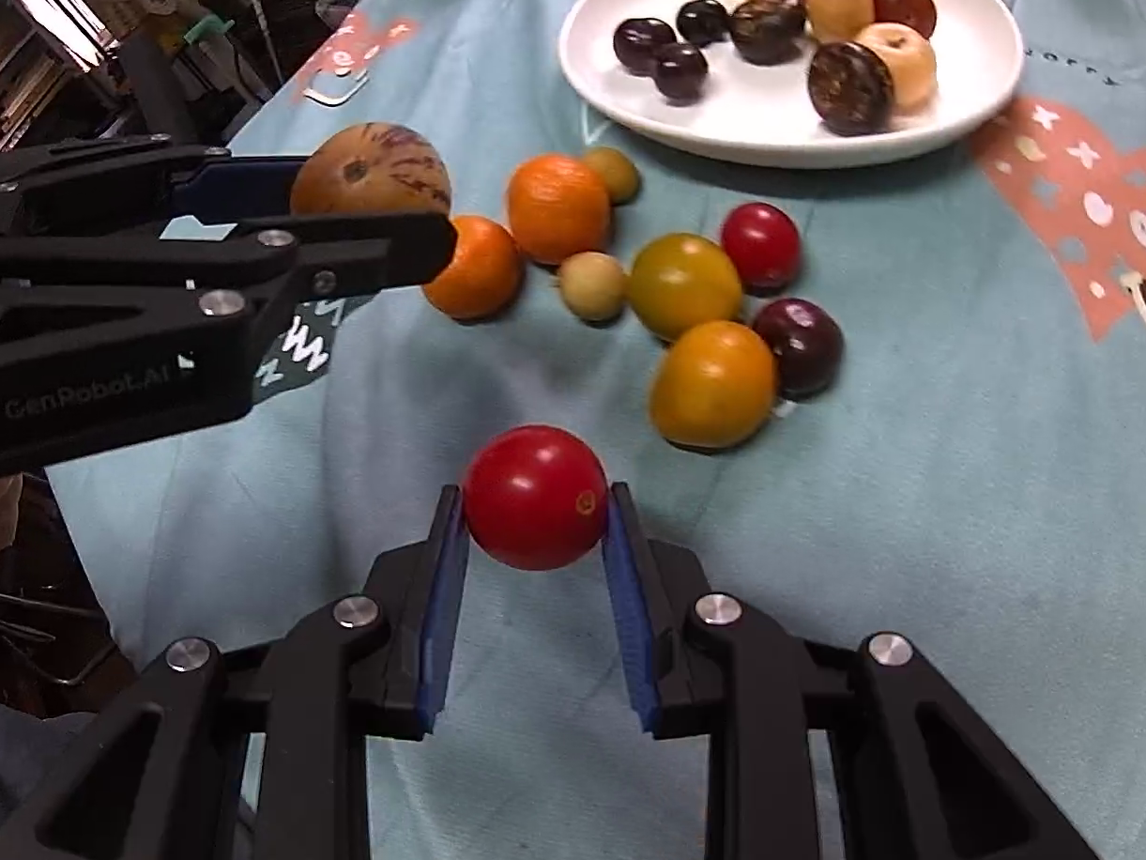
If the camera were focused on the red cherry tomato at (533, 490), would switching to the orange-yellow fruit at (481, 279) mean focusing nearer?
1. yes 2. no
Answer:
2
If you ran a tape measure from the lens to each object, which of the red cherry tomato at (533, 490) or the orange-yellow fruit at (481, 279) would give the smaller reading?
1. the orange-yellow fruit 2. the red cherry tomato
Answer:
2
